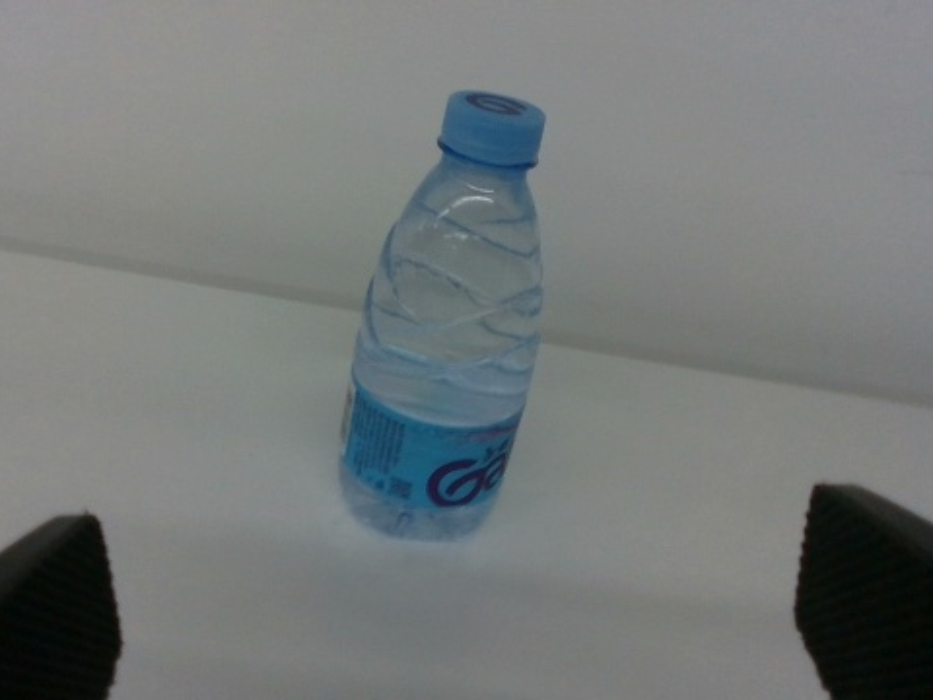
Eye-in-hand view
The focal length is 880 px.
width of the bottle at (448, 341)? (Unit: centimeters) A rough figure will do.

6 centimeters

